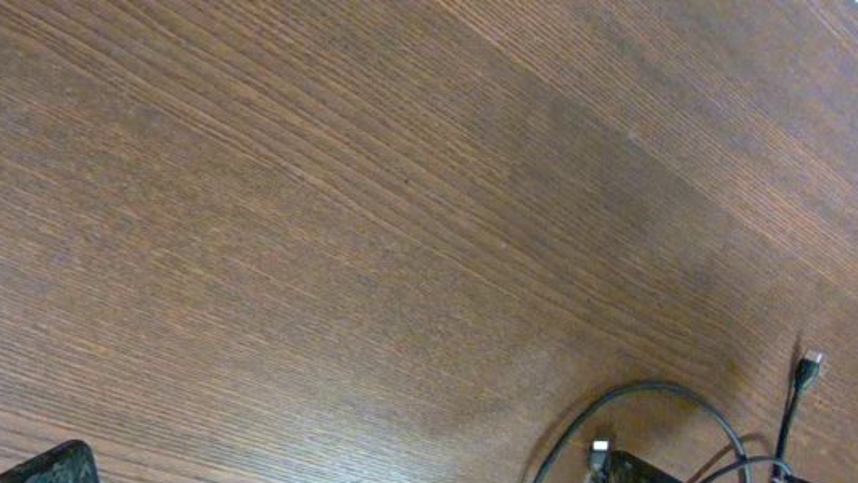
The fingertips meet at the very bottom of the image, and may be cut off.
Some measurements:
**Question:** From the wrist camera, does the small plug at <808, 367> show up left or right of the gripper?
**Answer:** right

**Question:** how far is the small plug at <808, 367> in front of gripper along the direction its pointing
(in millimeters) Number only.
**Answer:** 223

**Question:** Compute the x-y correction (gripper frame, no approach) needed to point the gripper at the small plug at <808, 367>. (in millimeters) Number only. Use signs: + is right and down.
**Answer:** [308, 130]

